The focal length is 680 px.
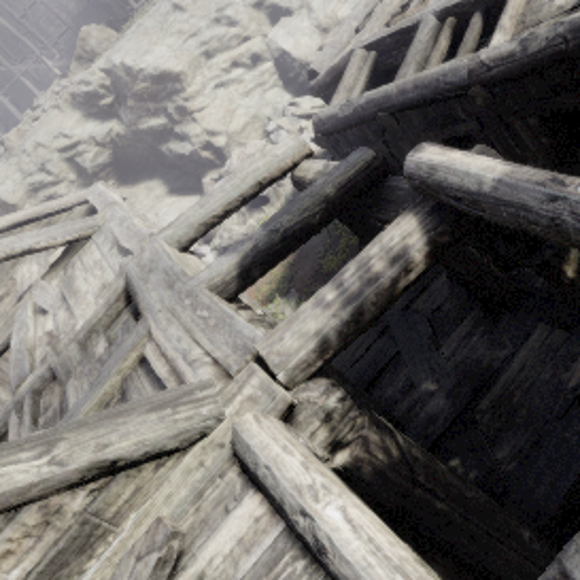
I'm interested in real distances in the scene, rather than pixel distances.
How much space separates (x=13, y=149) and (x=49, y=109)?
7.28 feet

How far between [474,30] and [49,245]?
8.70 metres

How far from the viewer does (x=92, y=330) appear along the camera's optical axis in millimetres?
8765

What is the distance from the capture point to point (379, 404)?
791 centimetres

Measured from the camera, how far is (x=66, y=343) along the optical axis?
8.77 m

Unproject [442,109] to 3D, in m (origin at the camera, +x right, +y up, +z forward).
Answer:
(2.57, 3.10, 11.45)

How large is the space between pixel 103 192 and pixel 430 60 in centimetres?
755

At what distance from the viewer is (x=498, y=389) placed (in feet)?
24.5

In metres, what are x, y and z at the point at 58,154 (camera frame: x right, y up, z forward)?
(-9.18, 5.42, 26.11)

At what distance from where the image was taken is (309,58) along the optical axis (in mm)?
23282

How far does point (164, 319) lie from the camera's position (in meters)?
6.73

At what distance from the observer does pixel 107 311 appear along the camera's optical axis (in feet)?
28.8

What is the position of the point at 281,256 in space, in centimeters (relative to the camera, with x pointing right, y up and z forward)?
(-10, 38, 705)

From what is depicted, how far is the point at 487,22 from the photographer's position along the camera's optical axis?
1197cm

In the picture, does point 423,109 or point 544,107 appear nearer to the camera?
point 544,107

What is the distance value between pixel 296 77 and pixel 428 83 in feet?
44.7

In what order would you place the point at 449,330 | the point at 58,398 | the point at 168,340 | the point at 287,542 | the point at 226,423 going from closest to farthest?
1. the point at 287,542
2. the point at 226,423
3. the point at 168,340
4. the point at 58,398
5. the point at 449,330

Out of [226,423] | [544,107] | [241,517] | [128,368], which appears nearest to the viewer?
[241,517]

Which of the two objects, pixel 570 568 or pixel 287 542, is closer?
pixel 570 568

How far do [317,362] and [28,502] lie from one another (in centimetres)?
212

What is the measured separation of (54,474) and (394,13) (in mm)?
13466

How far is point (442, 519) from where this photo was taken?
17.1 feet

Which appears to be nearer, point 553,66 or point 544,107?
point 553,66
